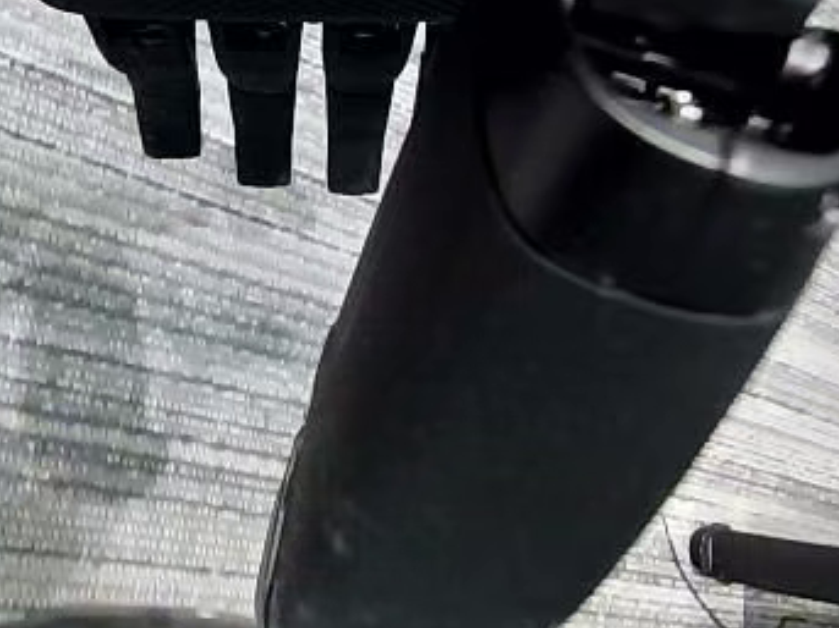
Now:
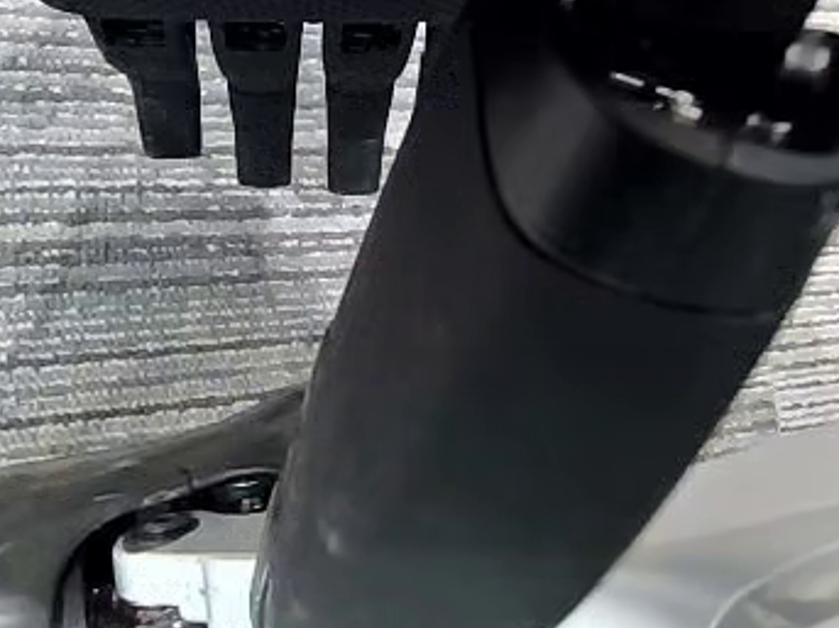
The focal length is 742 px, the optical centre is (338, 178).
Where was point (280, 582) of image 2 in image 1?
on the gripper
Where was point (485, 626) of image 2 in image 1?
on the gripper
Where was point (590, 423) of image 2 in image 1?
on the gripper
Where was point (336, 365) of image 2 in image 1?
on the gripper
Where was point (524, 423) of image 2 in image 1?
on the gripper
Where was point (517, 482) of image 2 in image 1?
on the gripper
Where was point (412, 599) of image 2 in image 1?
on the gripper
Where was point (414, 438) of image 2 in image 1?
on the gripper
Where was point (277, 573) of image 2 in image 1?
on the gripper
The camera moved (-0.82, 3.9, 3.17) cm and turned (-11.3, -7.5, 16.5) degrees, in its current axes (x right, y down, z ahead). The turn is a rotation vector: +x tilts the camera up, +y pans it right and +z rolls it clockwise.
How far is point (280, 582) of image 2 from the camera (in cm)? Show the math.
In image 1: it moves with the camera, so can't triangulate
Depth by eye ≈ 10.0 cm
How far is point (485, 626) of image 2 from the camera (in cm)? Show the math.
In image 1: it moves with the camera, so can't triangulate
Depth by eye ≈ 8.6 cm
